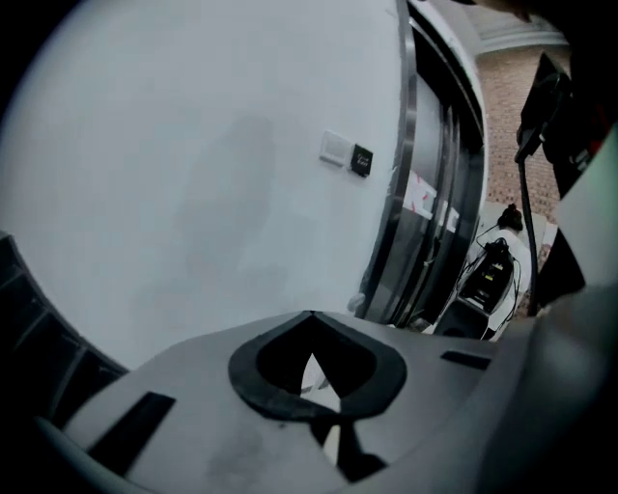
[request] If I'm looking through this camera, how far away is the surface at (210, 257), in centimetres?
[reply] 35.3
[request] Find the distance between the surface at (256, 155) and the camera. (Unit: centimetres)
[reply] 32.9
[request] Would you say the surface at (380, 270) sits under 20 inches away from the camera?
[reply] nope
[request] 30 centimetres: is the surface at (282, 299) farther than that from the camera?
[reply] yep
